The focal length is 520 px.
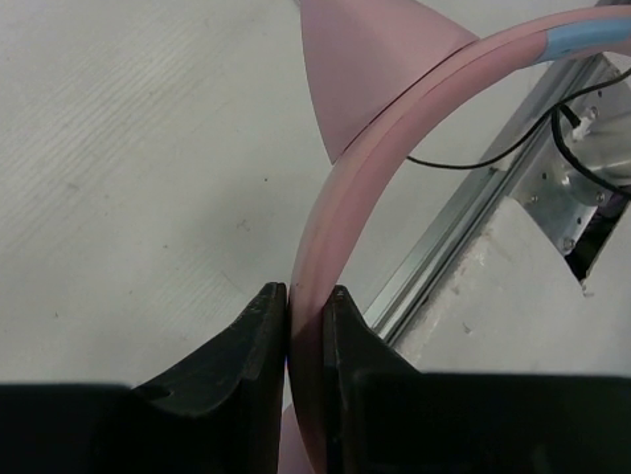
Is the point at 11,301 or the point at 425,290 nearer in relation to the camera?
the point at 11,301

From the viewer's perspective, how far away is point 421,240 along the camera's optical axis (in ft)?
1.381

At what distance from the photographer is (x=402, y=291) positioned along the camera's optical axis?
410 millimetres

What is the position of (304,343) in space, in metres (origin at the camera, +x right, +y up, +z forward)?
(-0.003, -0.025, 0.123)

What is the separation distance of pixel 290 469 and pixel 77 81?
272 millimetres

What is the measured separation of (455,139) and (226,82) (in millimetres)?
200

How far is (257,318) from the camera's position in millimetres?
116

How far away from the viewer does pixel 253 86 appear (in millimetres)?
368

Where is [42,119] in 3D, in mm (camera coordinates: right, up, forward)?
(-164, 70, 312)

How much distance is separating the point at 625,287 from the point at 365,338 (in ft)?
1.699

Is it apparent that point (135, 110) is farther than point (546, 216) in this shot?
No

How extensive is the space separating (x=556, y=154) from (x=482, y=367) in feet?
0.688

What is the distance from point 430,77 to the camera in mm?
120

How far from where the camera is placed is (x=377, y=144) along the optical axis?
12.1 cm

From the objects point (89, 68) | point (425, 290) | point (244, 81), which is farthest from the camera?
point (425, 290)

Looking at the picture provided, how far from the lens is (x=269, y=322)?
0.113 metres

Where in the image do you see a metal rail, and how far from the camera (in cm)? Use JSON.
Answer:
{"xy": [466, 225], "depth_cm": 44.0}

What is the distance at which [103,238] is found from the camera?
0.322 metres
